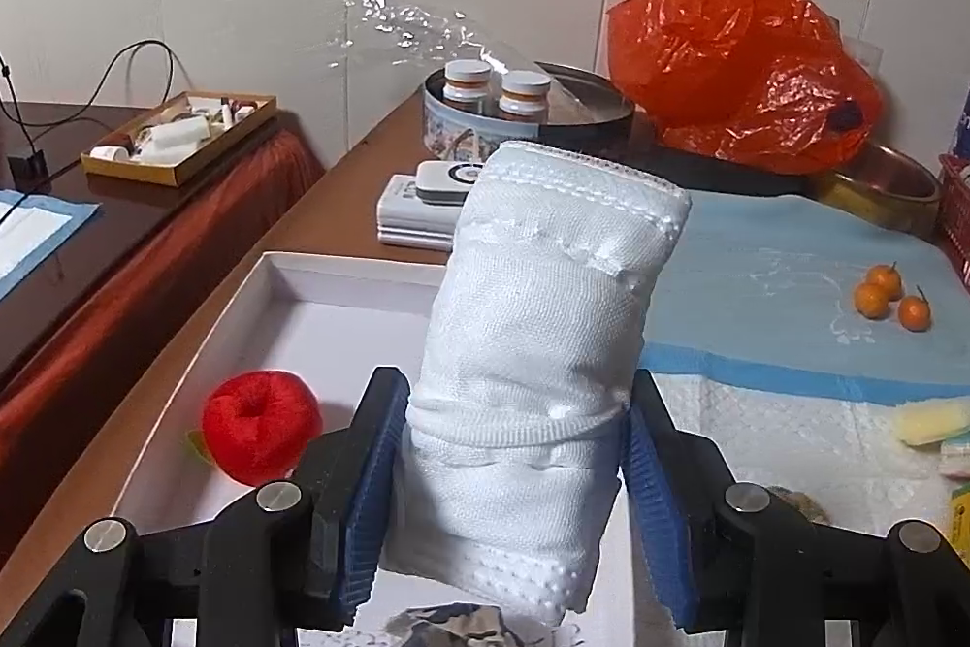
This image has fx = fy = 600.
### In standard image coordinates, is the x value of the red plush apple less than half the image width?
yes

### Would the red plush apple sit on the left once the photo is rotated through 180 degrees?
no

